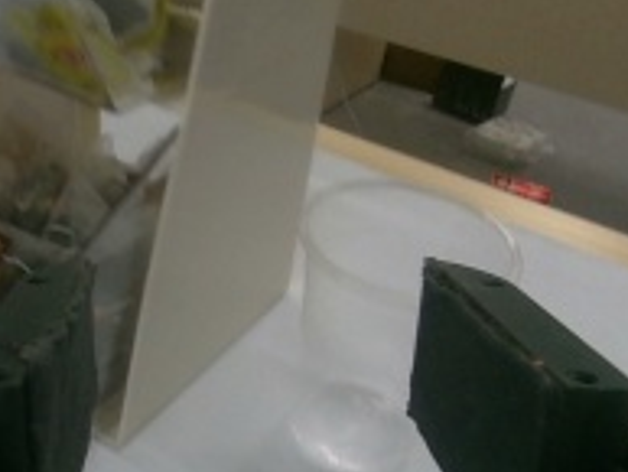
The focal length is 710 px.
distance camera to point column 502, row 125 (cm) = 202.6
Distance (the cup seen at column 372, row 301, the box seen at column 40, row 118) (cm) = 14.4
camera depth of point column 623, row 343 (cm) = 36.4
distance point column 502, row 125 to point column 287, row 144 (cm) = 183.4
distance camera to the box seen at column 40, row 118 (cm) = 25.8
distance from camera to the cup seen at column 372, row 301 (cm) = 21.1
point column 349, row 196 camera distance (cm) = 25.5
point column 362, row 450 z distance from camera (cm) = 26.2
